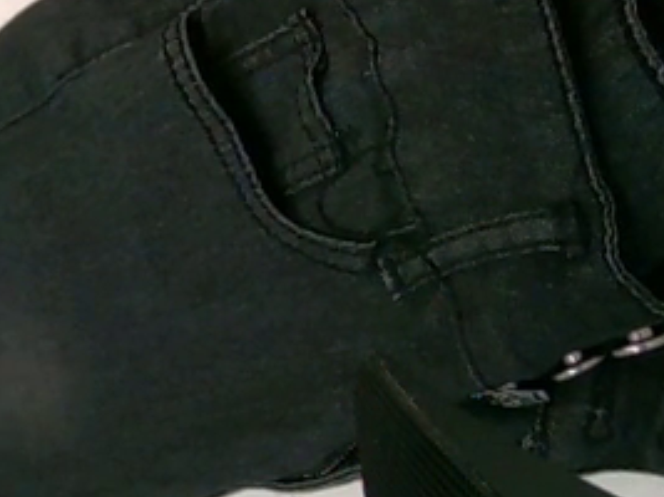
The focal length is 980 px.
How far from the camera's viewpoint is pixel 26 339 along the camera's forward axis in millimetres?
356

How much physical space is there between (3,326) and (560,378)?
0.204m

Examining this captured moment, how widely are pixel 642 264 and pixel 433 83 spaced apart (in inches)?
2.72

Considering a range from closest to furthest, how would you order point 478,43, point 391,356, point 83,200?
1. point 478,43
2. point 391,356
3. point 83,200

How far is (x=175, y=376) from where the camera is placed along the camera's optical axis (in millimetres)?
326

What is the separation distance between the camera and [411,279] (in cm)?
27.3

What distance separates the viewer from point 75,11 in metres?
0.315

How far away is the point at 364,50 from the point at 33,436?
0.208 metres

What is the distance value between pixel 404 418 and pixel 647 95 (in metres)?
0.148

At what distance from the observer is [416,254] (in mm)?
270

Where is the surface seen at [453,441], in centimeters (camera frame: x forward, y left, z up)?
(10.8, -1.3, -2.1)

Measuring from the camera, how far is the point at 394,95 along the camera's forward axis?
260 millimetres

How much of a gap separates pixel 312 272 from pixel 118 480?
0.427 feet

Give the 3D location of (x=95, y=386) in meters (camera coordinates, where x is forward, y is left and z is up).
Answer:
(0.346, 0.086, -0.050)

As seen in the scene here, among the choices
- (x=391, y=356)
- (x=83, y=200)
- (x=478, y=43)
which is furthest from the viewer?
(x=83, y=200)

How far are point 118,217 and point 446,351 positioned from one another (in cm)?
11.6

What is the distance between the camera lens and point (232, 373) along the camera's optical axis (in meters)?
0.315

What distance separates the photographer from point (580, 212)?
0.808ft

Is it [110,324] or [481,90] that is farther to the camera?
[110,324]

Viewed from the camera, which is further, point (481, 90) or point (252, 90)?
point (252, 90)

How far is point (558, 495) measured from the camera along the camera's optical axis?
0.309 feet

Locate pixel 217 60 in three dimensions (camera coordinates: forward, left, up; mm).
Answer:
(292, 35, 56)
